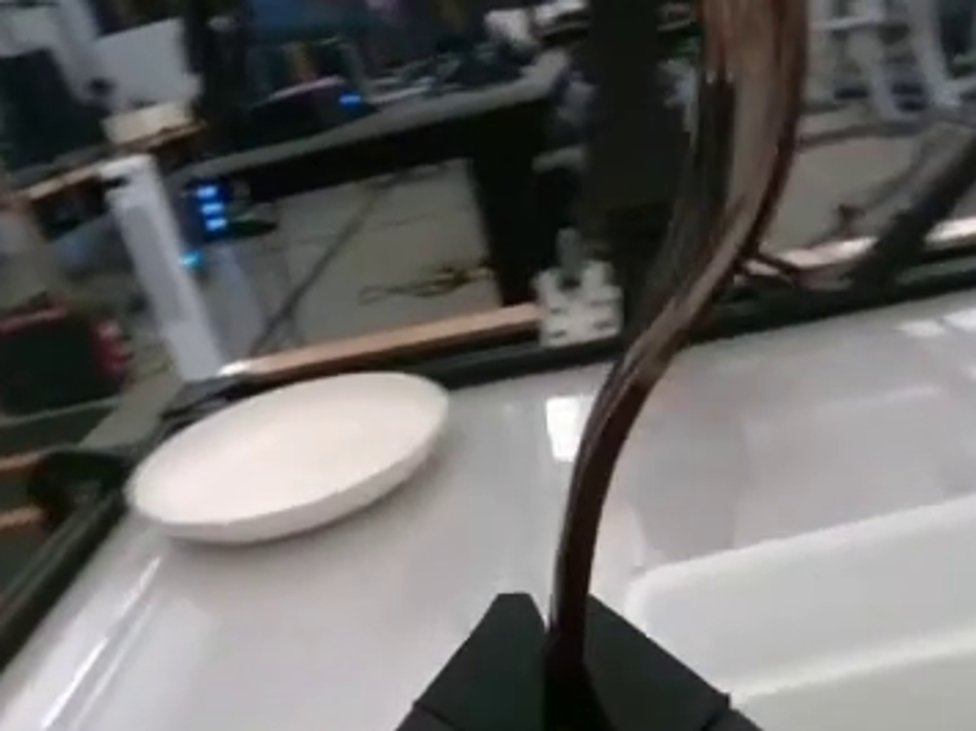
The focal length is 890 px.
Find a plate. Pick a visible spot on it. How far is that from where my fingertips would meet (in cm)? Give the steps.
Where the fingertips would meet: at (560, 637), depth ≈ 11.0 cm
Plate: at (290, 452), depth ≈ 57.3 cm
Forward = object depth - fingertip depth = 57.3 - 11.0 = 46.3 cm
Right of the fingertips ≈ -13.1 cm
Down from the fingertips ≈ -3.8 cm
Distance = √(forward² + right² + down²) = √(46.3² + (-13.1)² + (-3.8)²) = 48.3 cm
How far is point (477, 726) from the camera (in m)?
0.070
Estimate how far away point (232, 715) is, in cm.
37.3
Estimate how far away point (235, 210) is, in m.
1.221
